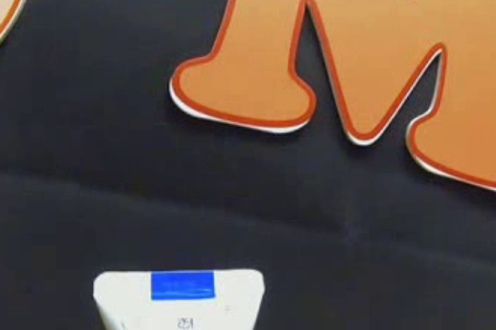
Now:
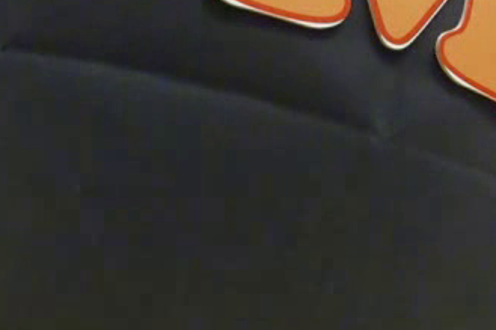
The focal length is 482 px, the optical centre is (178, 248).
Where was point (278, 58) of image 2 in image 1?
[244, 167]
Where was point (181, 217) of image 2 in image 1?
hidden
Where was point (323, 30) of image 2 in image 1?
[288, 134]
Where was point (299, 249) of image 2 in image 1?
out of view
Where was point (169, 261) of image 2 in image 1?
out of view
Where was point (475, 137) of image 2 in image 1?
[450, 219]
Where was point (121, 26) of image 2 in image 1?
[88, 140]
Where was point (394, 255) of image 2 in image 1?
out of view
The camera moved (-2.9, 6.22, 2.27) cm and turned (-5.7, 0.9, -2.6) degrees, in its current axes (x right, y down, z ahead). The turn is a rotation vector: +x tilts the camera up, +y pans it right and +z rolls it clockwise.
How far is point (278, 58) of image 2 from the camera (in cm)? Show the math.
Same point in image 1: (244, 167)
Lens distortion: too large to triangulate
Depth ≈ 37.2 cm
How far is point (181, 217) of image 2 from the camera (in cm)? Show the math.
Same point in image 1: hidden, so can't triangulate
Depth ≈ 40.6 cm
